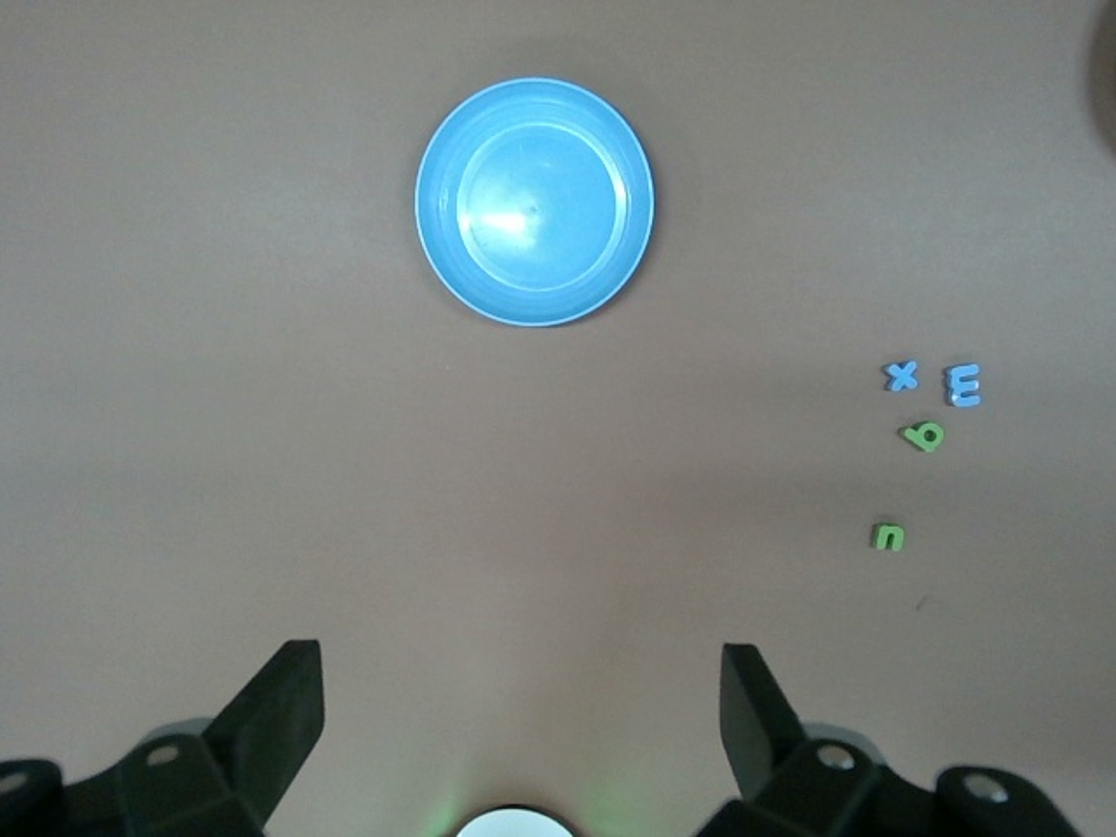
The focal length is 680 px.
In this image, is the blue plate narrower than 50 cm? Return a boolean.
True
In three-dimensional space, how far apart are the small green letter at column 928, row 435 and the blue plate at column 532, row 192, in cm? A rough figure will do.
The distance is about 41 cm.
